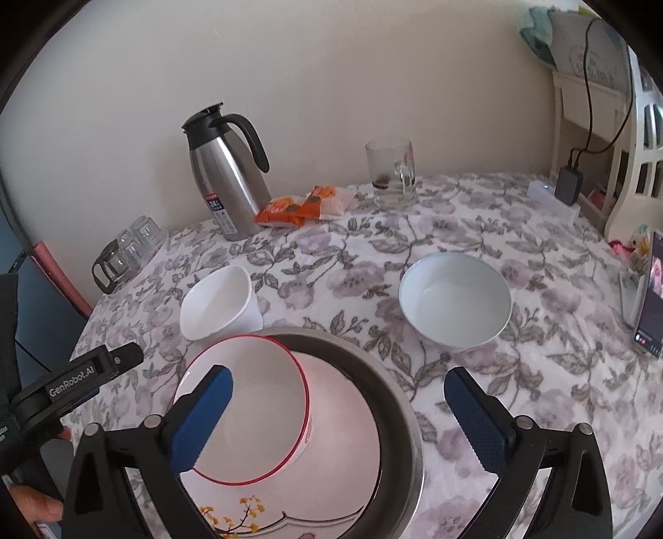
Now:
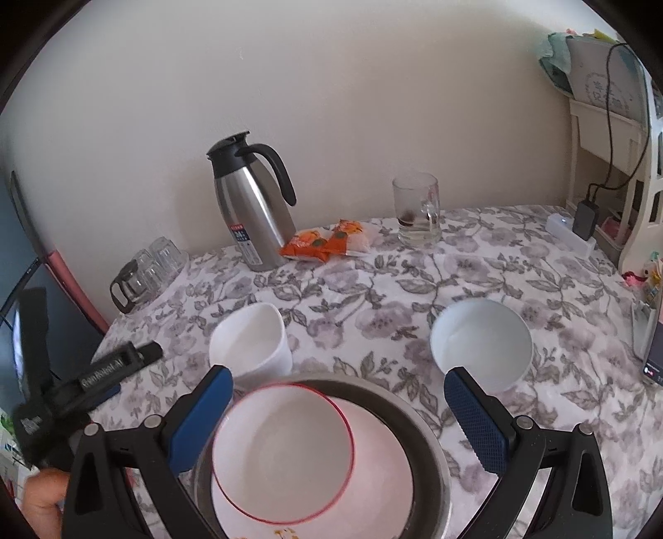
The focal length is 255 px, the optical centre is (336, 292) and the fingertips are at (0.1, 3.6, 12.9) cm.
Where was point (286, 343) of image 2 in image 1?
[255, 304]
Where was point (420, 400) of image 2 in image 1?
[392, 359]
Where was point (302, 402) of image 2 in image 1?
[259, 353]
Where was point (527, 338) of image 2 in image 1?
[505, 292]
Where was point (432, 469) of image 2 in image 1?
[404, 435]
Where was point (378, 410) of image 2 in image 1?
[345, 366]
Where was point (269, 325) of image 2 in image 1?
[238, 286]
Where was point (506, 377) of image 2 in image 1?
[484, 333]
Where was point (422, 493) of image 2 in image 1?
[391, 459]
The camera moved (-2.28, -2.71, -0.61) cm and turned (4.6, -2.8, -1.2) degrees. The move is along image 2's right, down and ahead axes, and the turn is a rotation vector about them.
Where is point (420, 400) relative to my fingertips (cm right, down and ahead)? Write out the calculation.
Match in image 1: (392, 359)
Lens distortion: too large to triangulate
Depth ≈ 24.9 cm
Right of the camera ≈ 9.2 cm
Down from the camera ≈ 11.7 cm
From the fingertips = (right, down, depth) - fingertips = (9.2, 11.7, 24.9) - (0.1, 3.6, 12.9) = (9.1, 8.1, 12.0) cm
Between the fingers? no
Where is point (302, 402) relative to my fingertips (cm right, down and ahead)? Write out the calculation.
Match in image 1: (259, 353)
Lens distortion: small
With the camera's turn undone = (259, 353) rotated by (-4.6, 2.8, 1.2) degrees = (269, 373)
Parallax in x = 269 - 302 = -33 px
Pixels from centre = 269 - 336 = -67 px
Depth = (focal length * move right - pixels from centre * move ahead) / parallax = (255 * (-2.28) - (-67) * (-0.61)) / (-33) = (-581.4 - 40.87) / (-33) = -622.27 / (-33) = 18.9 cm
Right of the camera ≈ -2.6 cm
Down from the camera ≈ 8.8 cm
From the fingertips = (right, down, depth) - fingertips = (-2.6, 8.8, 18.9) - (0.1, 3.6, 12.9) = (-2.7, 5.2, 6.0) cm
Between the fingers? no
